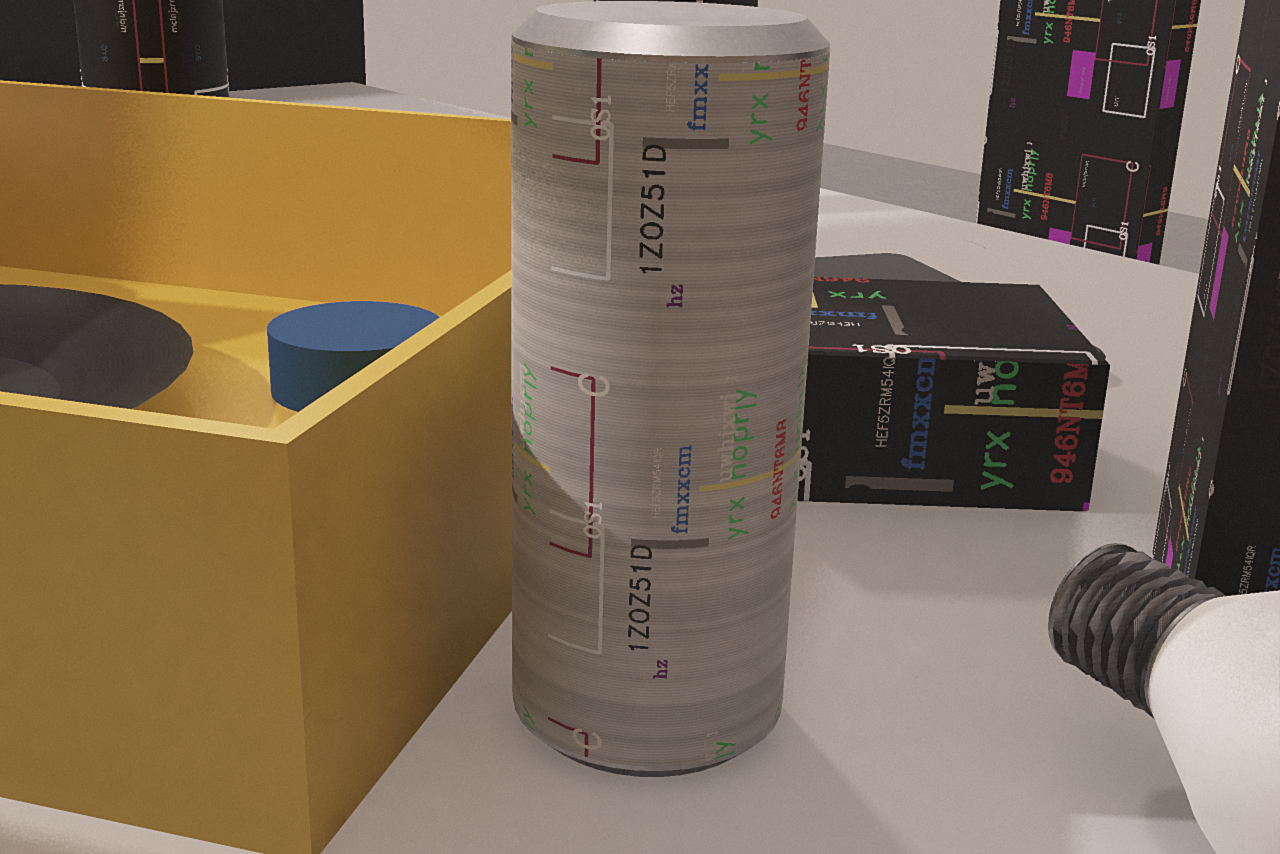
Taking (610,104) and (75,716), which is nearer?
(610,104)

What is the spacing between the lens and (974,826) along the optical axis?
259mm

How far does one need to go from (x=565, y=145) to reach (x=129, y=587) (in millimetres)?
99

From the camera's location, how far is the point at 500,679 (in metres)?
0.301

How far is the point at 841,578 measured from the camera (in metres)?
0.349

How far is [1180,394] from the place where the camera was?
13.70 inches

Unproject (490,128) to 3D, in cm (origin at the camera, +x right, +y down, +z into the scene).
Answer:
(-5.2, -10.3, 50.5)

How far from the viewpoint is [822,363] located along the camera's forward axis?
1.236 ft

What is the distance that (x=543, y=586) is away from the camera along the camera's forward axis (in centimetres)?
26.1

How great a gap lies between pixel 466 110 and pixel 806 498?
0.682m

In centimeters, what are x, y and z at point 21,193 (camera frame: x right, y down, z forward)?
(-23.9, -9.0, 56.6)

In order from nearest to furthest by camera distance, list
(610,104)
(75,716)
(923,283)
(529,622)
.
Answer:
(610,104) → (75,716) → (529,622) → (923,283)

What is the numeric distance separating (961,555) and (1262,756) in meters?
0.147

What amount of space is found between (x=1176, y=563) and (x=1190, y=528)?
0.058ft

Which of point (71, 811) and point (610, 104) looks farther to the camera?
point (71, 811)

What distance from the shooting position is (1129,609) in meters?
0.262

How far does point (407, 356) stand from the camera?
0.257 metres
